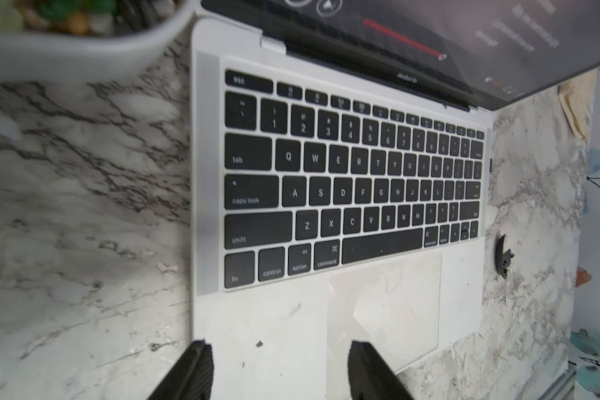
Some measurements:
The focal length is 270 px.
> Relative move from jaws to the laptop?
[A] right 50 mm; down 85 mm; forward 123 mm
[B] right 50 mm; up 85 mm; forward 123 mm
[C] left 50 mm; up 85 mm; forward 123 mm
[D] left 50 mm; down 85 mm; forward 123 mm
[B] right 50 mm; up 85 mm; forward 123 mm
